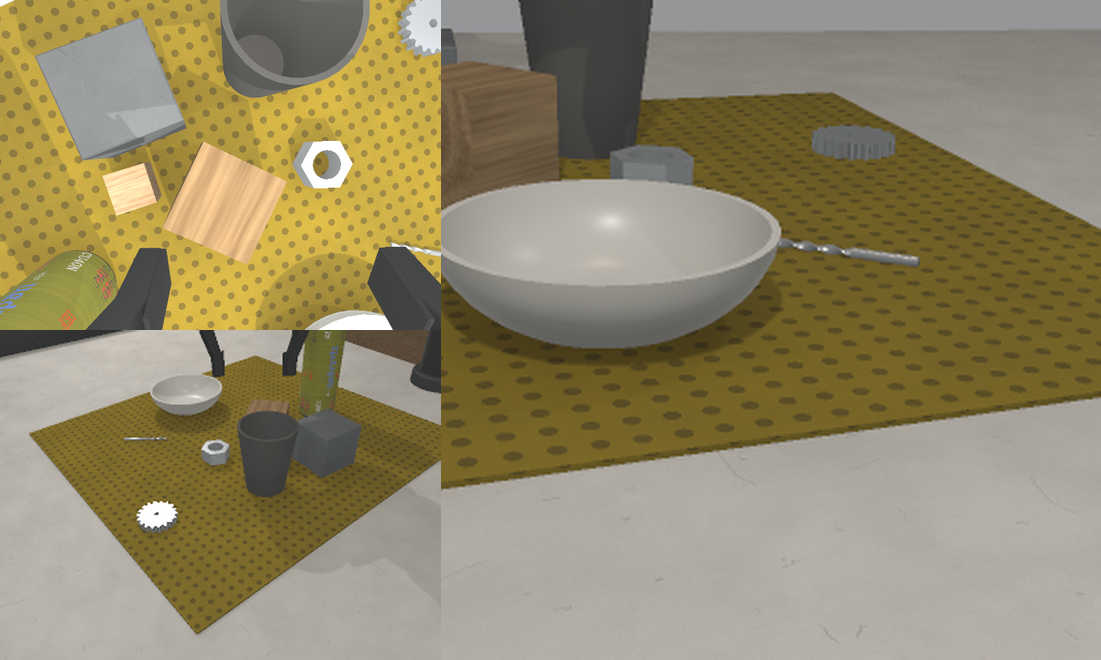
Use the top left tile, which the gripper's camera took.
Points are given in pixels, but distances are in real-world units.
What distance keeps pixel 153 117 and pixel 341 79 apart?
0.475 ft

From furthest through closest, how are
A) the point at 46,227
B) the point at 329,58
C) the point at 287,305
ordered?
1. the point at 287,305
2. the point at 46,227
3. the point at 329,58

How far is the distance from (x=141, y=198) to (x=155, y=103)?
0.202 ft

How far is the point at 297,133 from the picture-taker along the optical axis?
0.658ft

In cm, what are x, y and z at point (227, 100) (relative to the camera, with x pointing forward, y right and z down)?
(19.4, 0.5, -4.6)

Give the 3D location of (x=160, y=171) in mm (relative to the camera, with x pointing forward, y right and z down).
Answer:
(192, -42, 5)

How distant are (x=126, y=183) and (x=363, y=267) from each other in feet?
0.617

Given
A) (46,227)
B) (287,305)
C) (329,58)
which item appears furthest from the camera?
(287,305)

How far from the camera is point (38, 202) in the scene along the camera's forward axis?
18.5 centimetres

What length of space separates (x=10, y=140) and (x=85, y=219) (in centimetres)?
7.2

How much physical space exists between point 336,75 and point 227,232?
0.468 ft

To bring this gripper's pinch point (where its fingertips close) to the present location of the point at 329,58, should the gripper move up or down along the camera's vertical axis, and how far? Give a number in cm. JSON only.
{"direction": "up", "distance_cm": 9.4}

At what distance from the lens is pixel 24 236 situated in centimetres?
18.6

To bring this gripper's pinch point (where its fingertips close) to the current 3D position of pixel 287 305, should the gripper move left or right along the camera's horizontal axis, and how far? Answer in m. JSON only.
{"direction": "right", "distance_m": 0.031}

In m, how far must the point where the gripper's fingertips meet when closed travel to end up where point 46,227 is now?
0.160

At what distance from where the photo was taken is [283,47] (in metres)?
0.187

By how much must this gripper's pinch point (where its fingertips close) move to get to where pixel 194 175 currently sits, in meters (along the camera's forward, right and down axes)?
(0.034, -0.034, -0.035)

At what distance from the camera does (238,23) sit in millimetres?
165

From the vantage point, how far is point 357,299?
0.696ft

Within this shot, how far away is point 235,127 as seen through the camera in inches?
7.71

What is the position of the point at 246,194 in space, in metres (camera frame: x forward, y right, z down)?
(0.147, 0.014, 0.016)

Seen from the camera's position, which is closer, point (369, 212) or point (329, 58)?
point (329, 58)

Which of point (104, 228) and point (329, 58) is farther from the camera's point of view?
point (104, 228)

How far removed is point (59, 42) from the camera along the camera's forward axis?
181 millimetres

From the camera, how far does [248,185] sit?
0.147 metres

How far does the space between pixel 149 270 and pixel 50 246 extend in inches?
5.17

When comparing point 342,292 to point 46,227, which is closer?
point 46,227
